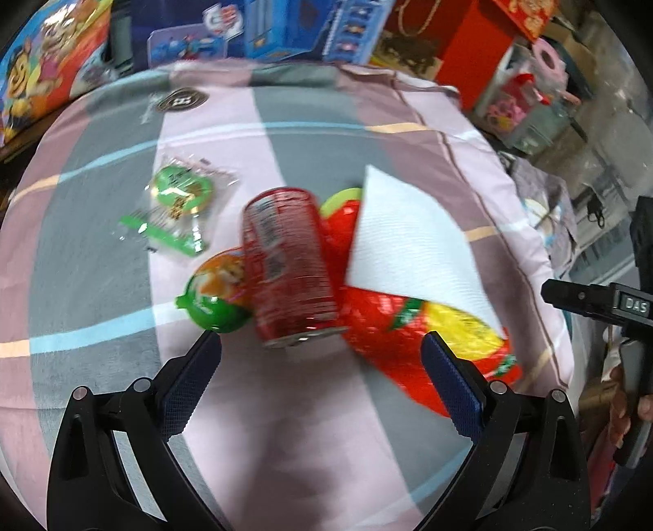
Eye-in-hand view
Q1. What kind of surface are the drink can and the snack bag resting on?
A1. They are resting on a striped and checked cloth.

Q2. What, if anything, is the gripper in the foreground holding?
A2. The gripper is open and is not holding anything.

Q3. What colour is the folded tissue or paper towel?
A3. It is white.

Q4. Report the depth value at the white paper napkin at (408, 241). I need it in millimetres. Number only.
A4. 154

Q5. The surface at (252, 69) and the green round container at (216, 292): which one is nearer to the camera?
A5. green round container at (216, 292)

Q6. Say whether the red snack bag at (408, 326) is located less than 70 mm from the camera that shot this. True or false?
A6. False

